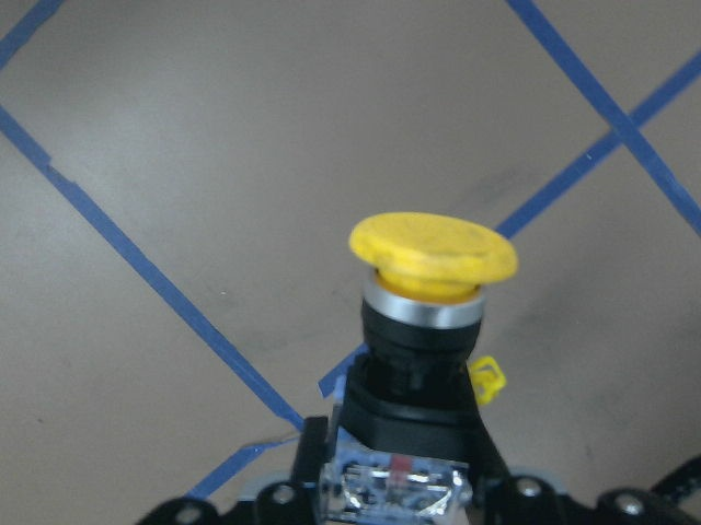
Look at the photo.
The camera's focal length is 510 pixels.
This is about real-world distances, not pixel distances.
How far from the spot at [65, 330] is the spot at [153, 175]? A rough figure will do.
Somewhere around 101mm.
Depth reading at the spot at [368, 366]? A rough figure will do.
About 135mm from the camera.
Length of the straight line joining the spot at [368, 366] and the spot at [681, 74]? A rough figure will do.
Close to 242mm.
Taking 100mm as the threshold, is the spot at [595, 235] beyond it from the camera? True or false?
True
